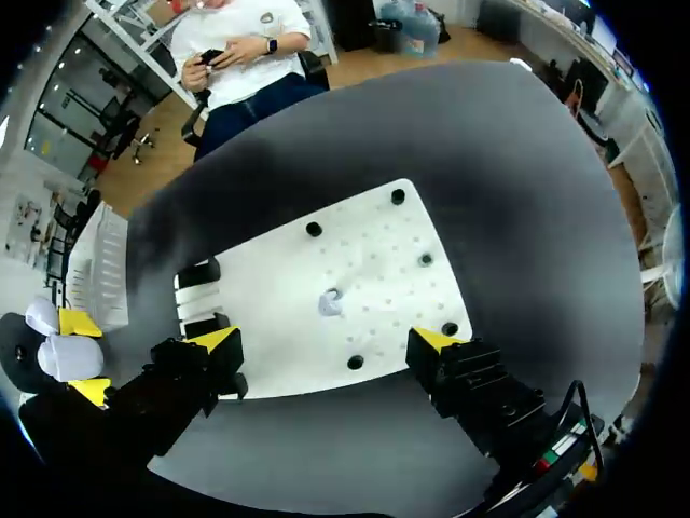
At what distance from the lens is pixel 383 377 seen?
0.556 feet

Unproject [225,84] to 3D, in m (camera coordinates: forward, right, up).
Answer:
(0.571, -0.369, 0.579)

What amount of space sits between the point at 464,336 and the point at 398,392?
0.07m

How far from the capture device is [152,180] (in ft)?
5.29

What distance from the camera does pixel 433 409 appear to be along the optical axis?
0.493ft

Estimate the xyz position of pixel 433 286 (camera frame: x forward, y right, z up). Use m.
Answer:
(0.173, 0.083, -0.029)

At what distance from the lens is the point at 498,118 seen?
0.20m

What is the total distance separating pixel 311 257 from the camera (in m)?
0.20

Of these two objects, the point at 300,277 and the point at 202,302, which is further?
the point at 202,302

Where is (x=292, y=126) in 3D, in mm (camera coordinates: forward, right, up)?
(259, -51, 160)

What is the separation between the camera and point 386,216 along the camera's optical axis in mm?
197

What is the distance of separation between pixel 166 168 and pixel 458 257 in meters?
2.27

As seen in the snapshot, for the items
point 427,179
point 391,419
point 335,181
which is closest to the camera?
point 391,419

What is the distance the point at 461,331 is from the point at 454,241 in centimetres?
7.9

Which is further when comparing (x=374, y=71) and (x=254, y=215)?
(x=374, y=71)

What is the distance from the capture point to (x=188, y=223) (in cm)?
26.7

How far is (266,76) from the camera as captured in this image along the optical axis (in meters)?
0.60

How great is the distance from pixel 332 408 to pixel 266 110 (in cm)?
79.8

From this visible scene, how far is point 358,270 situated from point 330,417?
14.0 centimetres

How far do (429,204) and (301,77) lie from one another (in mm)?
742

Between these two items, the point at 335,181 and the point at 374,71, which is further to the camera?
the point at 374,71

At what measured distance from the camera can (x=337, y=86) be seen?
1258mm

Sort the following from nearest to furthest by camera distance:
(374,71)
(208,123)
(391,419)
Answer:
1. (391,419)
2. (208,123)
3. (374,71)
